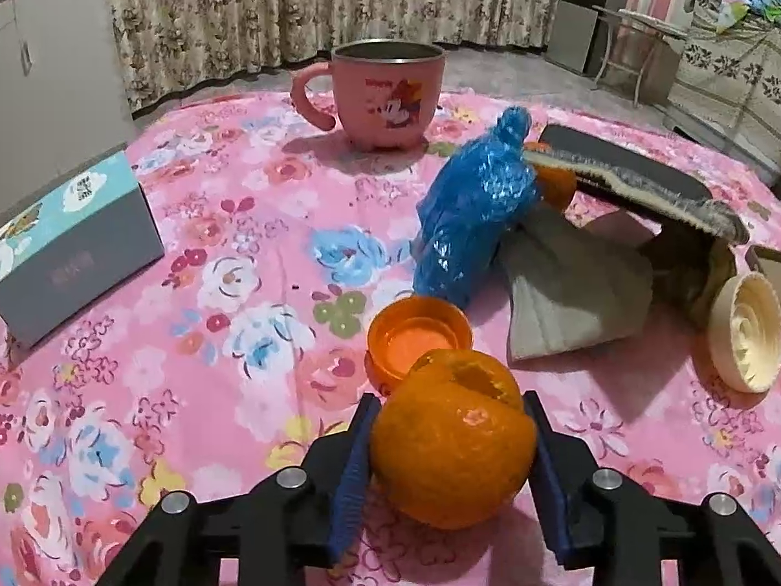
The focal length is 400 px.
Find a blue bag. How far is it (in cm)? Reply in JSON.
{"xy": [474, 217], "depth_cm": 15.4}
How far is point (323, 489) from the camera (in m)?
0.073
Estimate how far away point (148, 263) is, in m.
0.173
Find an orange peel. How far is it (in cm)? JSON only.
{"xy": [453, 436], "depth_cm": 8.6}
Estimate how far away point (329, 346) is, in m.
0.157
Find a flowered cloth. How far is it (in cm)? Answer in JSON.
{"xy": [125, 360], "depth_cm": 13.5}
